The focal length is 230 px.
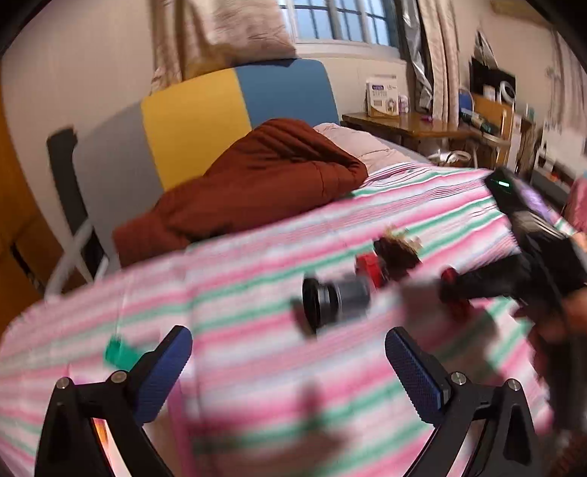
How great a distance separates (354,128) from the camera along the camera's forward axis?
1109 millimetres

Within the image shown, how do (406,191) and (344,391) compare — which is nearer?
(344,391)

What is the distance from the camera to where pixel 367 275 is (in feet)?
0.776

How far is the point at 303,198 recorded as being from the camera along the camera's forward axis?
375mm

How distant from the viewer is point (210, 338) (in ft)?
0.739

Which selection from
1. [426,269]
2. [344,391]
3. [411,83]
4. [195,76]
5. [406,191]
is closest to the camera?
[344,391]

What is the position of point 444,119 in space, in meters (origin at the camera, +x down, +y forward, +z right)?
(-0.834, 1.181, 1.027)

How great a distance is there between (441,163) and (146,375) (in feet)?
3.789

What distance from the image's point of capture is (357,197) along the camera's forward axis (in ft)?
1.384

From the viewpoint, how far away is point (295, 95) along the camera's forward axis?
79.9 centimetres

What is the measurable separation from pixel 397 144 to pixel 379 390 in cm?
99.5

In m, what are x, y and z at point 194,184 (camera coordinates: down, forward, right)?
(-0.136, 0.524, -0.239)

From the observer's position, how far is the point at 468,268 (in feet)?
0.848

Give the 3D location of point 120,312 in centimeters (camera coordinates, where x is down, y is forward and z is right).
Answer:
(10.7, 26.8, -26.5)

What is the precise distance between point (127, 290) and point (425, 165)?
708mm

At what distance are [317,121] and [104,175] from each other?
88.0 cm

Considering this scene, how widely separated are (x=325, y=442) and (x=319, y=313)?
0.117 metres

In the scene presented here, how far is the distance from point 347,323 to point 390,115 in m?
1.136

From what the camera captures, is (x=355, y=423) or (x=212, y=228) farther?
(x=212, y=228)

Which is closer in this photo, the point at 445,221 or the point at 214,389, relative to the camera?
the point at 214,389

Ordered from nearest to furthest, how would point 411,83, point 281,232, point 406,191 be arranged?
point 281,232
point 406,191
point 411,83

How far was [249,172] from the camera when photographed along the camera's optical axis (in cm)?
48.3

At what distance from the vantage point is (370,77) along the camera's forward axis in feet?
2.990
